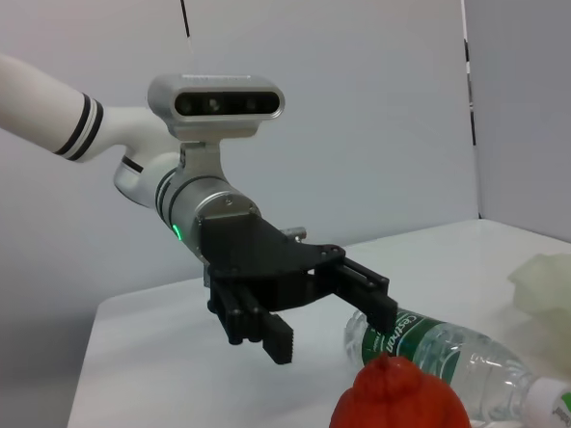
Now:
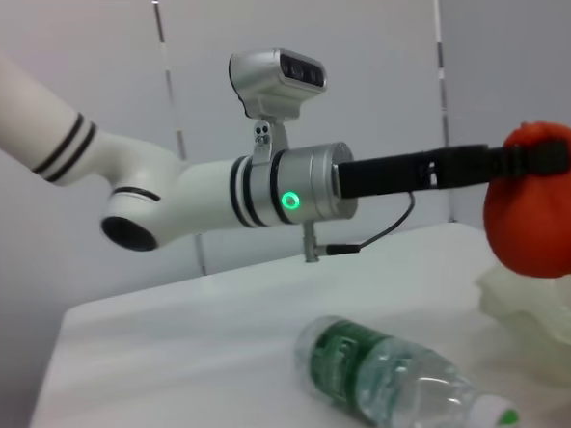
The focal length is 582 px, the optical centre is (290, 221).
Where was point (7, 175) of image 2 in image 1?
[41, 169]
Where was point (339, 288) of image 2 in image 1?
hidden
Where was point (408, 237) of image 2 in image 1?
[436, 234]
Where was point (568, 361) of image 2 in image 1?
out of view
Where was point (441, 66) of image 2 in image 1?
[467, 61]
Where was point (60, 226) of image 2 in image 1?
[92, 218]
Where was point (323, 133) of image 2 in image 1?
[351, 128]
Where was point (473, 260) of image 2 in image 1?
[503, 257]
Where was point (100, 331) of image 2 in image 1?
[131, 322]
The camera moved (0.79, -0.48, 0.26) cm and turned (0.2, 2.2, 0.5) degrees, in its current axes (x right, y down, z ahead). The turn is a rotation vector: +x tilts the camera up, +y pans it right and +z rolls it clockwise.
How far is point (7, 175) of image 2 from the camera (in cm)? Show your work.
In image 1: (41, 169)
Lens distortion: small
With the camera's turn undone = (41, 169) rotated by (-0.2, -2.2, -0.5) degrees = (14, 172)
Shift in x = 14 - 7 = 7 px, too small to triangulate
Depth by eye ~ 78.6 cm
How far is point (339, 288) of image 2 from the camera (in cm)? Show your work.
In image 1: hidden, so can't triangulate
Depth by eye ~ 71.9 cm
